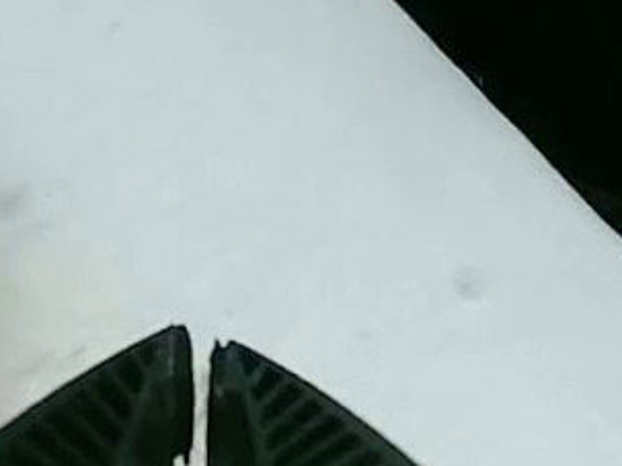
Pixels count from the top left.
Let me know the depth of the surface at (33, 64).
A) 381 millimetres B) 1837 millimetres C) 837 millimetres
A) 381 millimetres
Let me know the depth of the surface at (99, 444).
A) 57 millimetres B) 107 millimetres C) 30 millimetres D) 16 millimetres
B) 107 millimetres
Let me know the depth of the surface at (72, 415).
A) 40 millimetres B) 67 millimetres C) 112 millimetres D) 189 millimetres
C) 112 millimetres
Let me know the depth of the surface at (508, 249).
A) 433 millimetres B) 139 millimetres C) 296 millimetres D) 203 millimetres
A) 433 millimetres
